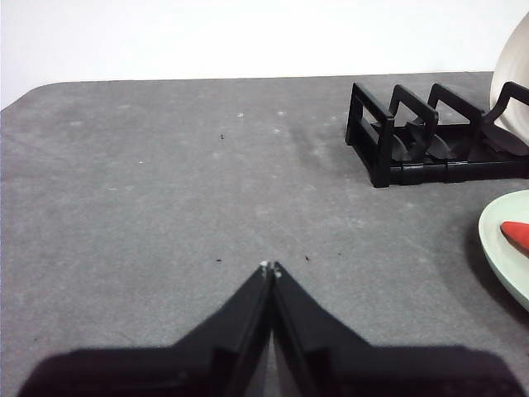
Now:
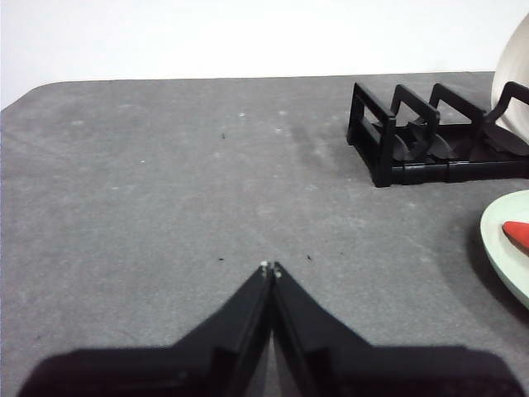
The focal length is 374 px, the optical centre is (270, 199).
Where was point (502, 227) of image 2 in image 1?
[501, 227]
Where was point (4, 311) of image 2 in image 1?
[2, 312]
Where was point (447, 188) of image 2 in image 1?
[446, 188]
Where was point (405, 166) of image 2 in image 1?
[403, 166]
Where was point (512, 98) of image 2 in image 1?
[511, 98]
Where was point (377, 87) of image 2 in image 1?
[376, 87]
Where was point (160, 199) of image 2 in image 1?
[158, 200]
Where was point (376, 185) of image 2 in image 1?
[375, 186]
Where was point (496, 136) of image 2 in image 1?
[495, 137]
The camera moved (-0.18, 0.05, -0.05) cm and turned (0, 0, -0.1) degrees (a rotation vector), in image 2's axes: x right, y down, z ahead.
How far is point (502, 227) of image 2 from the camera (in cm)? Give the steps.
Same point in image 1: (501, 227)
Lens distortion: small
With the camera's turn undone = (501, 227) rotated by (0, 0, 0.1) degrees = (501, 227)
Disparity in x = 501 - 502 = -1 px, too small to triangulate
Estimated depth ≈ 33.0 cm
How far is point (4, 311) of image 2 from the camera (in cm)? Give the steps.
Same point in image 1: (2, 312)
Lens distortion: small
With the camera's turn undone = (2, 312) rotated by (0, 0, 0.1) degrees = (2, 312)
Disparity in x = 2 - 4 = -2 px, too small to triangulate
Estimated depth ≈ 26.4 cm
